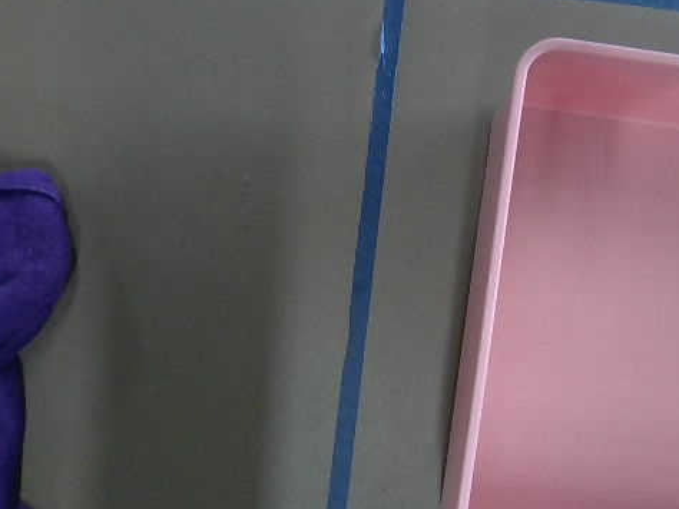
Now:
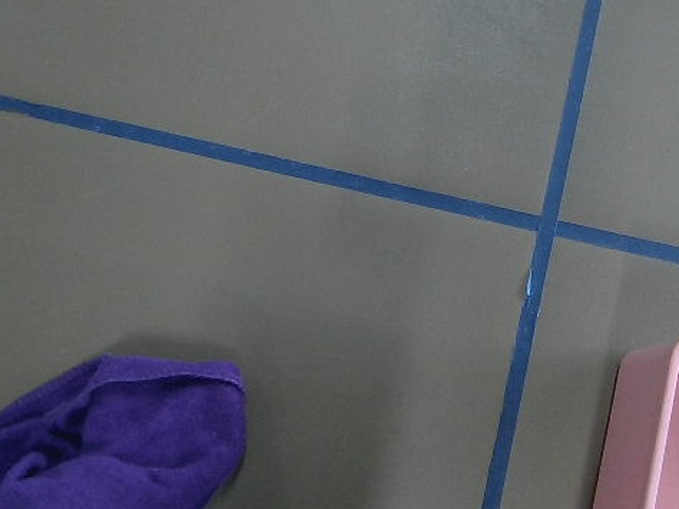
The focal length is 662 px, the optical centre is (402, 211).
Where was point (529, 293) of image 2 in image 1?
[383, 50]
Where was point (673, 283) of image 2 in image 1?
[550, 20]
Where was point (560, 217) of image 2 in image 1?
out of view
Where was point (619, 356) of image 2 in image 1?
[489, 114]
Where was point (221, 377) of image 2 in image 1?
[25, 187]
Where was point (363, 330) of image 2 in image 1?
[193, 117]
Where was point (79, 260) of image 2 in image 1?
out of view
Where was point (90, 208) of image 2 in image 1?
out of view
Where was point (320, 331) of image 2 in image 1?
[142, 124]
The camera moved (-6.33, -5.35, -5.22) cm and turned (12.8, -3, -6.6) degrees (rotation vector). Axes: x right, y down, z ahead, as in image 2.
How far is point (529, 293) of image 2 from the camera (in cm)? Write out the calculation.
Same point in image 1: (383, 50)
Lens distortion: small
With the camera's turn undone = (383, 50) rotated by (-12.8, 3, 6.6) degrees = (428, 202)
Disparity in x = 428 - 529 = -101 px
Pixels from centre = 428 - 402 = 26 px
Depth = (focal length * move right - pixels from centre * move ahead) / disparity = (662 * (-6.33) - 26 * (-5.22)) / (-101) = (-4190.46 - (-135.72)) / (-101) = -4054.74 / (-101) = 40.1 cm
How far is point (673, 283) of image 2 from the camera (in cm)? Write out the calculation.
Same point in image 1: (550, 20)
Lens distortion: small
With the camera's turn undone = (550, 20) rotated by (-12.8, 3, 6.6) degrees = (593, 191)
Disparity in y = 191 - 283 = -92 px
Pixels from centre = 191 - 211 = -20 px
Depth = (focal length * move down - pixels from centre * move ahead) / disparity = (662 * (-5.35) - (-20) * (-5.22)) / (-92) = (-3541.7 - 104.4) / (-92) = -3646.1 / (-92) = 39.6 cm
